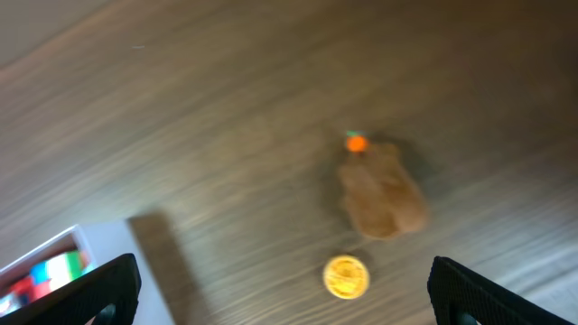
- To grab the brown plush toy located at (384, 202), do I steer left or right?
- right
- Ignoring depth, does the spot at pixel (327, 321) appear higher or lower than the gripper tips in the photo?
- lower
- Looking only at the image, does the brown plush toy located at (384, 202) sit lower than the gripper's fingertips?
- no
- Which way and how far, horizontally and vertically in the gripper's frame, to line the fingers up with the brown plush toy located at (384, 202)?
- right by 9.9 cm / down by 9.2 cm
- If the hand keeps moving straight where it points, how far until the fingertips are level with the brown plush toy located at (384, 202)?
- about 18.5 cm
